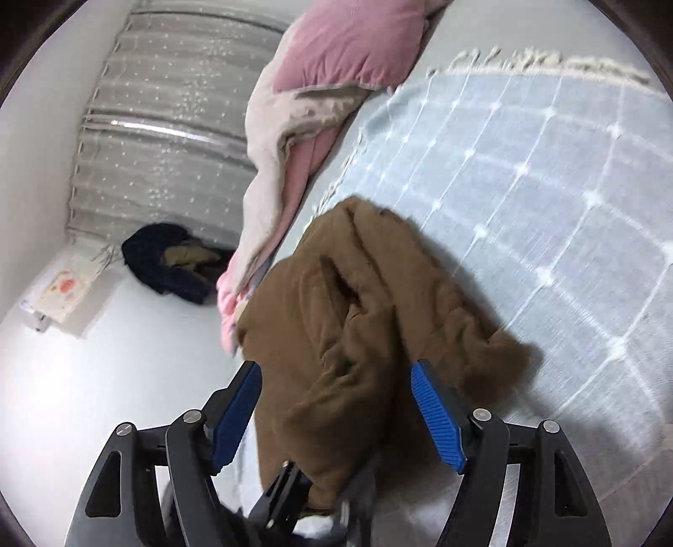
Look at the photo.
| 3D distance between the blanket at (526, 168) and the spot at (420, 434) | 235 mm |
| the curtain at (168, 126) camera range | 1475 mm |
| the curtain at (168, 126) ↔ the spot at (176, 121) distance | 83 mm |
| camera range to the blanket at (526, 168) | 156 mm |
